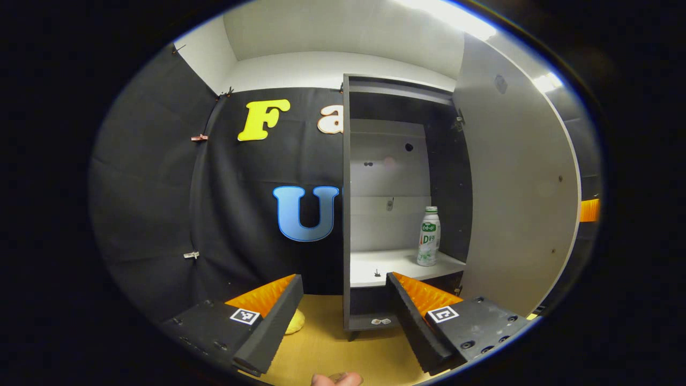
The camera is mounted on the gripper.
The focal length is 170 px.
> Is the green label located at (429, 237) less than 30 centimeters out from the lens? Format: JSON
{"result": false}
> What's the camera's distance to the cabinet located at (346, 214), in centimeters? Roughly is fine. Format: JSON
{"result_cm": 36}
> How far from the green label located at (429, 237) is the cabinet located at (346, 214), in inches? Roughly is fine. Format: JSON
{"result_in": 11}
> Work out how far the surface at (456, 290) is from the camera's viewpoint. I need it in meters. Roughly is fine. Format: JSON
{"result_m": 0.36}
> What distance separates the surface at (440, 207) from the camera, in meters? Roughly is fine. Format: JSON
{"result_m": 0.58}
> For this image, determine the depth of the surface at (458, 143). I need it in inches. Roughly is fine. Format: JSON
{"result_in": 17}
